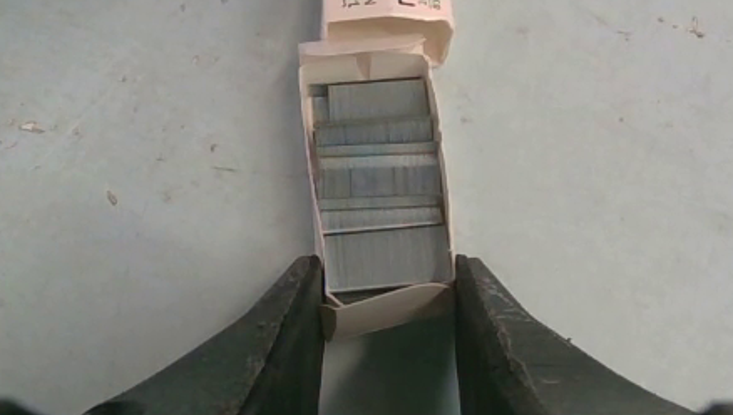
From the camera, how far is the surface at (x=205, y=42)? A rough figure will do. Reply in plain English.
The camera is 18 centimeters from the surface at (x=205, y=42).
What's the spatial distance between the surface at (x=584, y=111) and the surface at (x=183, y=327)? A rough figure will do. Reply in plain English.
Close to 10 centimeters.
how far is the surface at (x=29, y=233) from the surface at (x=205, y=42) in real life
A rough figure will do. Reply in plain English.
About 6 centimeters apart.
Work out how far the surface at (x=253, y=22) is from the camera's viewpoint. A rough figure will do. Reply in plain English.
Approximately 18 centimeters.
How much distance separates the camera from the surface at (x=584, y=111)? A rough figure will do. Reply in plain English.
That's 17 centimeters.
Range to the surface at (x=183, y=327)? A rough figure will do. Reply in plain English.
15 centimeters.
